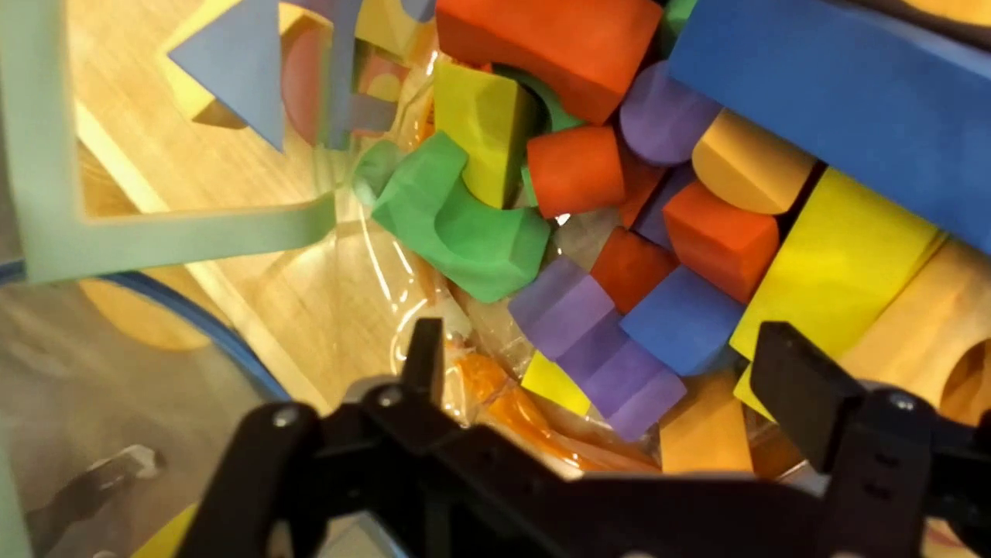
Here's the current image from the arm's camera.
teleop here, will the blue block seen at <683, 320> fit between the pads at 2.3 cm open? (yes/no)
No
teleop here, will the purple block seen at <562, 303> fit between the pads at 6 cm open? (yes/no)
Yes
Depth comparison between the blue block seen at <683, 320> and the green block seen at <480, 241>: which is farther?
green block
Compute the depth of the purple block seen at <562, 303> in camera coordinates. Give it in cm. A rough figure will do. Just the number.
23
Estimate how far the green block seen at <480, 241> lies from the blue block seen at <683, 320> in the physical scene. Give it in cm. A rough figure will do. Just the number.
10
